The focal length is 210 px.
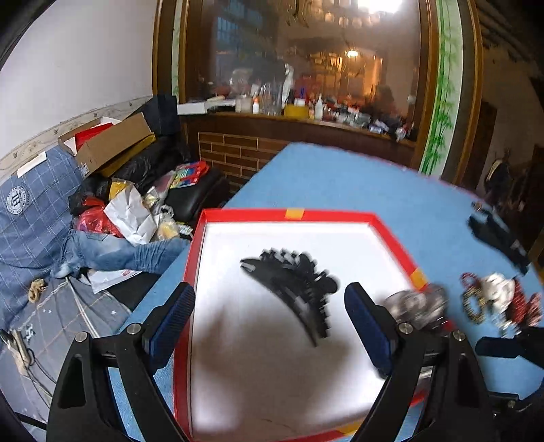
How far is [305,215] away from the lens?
29.3 centimetres

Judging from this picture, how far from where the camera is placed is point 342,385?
0.131 metres

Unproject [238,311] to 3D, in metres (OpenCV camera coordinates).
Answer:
(-0.031, 0.081, 0.187)

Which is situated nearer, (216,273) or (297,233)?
(216,273)

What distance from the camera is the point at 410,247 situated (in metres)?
0.286

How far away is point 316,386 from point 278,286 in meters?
0.100

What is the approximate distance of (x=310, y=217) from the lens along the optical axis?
0.295 metres

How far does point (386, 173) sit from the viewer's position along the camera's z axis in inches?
21.60

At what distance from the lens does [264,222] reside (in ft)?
0.949

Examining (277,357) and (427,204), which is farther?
(427,204)

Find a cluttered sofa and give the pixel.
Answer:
(51, 218)

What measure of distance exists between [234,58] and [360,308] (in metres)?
1.344

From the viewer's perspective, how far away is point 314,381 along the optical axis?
0.445 feet

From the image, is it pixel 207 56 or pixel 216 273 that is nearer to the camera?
pixel 216 273

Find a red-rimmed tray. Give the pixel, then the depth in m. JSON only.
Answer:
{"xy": [292, 215], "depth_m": 0.291}

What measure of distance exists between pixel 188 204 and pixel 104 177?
0.418 meters

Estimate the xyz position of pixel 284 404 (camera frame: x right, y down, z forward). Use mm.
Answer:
(11, 139, 120)

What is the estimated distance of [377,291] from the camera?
210 millimetres

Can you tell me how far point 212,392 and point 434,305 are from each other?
20.6 cm
